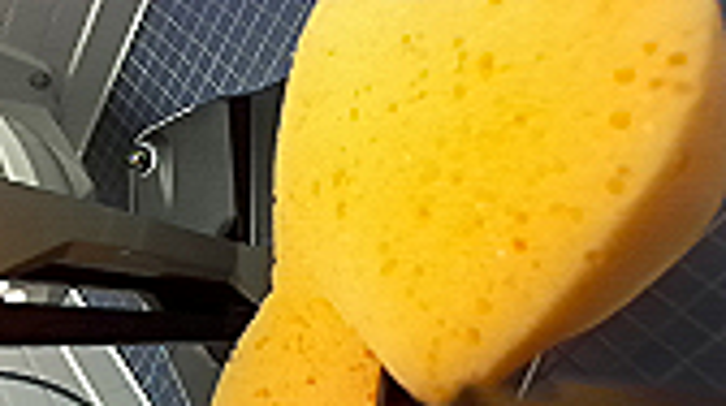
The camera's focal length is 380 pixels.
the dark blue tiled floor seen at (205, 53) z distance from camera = 92.8 cm
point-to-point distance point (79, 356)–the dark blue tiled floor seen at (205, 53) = 85.1 cm
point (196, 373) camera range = 51.9 cm
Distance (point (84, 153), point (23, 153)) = 63.4 cm
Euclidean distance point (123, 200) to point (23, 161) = 49.4 cm
